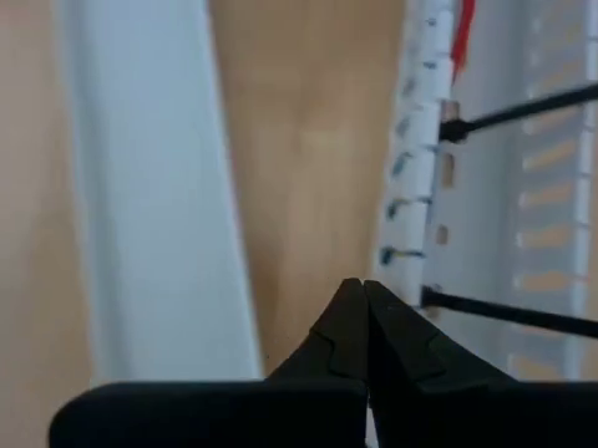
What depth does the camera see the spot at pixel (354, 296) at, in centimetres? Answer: 9.2
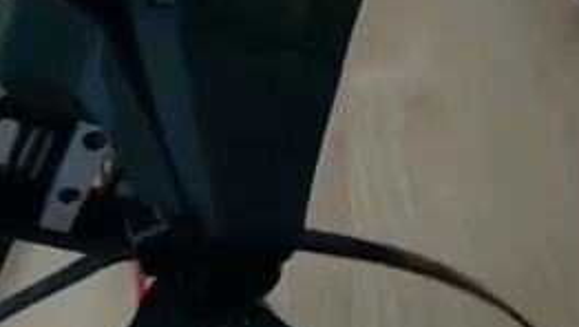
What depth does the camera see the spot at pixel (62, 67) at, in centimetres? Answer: 13.9
